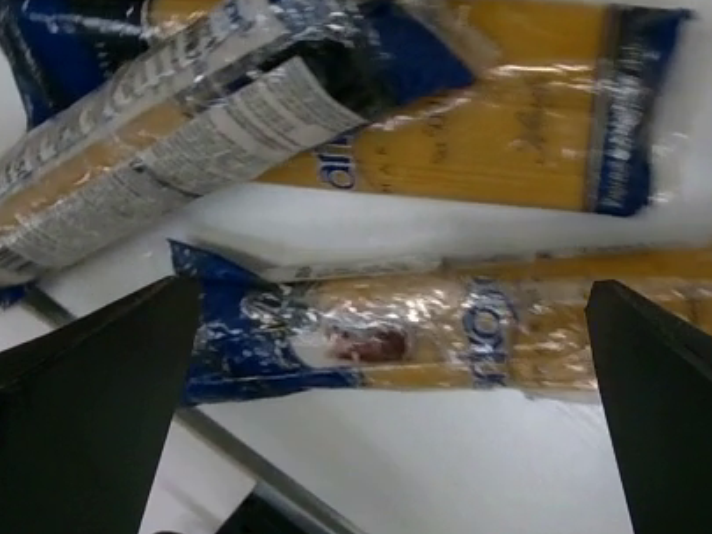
1. Quick one: depth of the pack at pixel 507,324 (millimeters)?
roughly 277 mm
2. Tell me: pixel 58,174 or pixel 647,376, which is nearer the camera?
pixel 647,376
3. what's the real distance the pack at pixel 507,324 to pixel 218,313
(Unit: millimeters)
roughly 127 mm
4. Compute the depth of pixel 218,313 in camera coordinates. (Unit: millimeters)
roughly 316 mm
5. Please give distance of pixel 640,362 from pixel 647,376. (Unit: millimeters)
roughly 4 mm
6. Check whether the distance from the camera to pixel 324,185 is below 140 mm.
nope
7. I want to know how far pixel 275,478 is from the camera. (Unit: millimeters)
roughly 390 mm
8. What's the distance from my viewpoint to pixel 640,362 (millimeters)?
roughly 114 mm
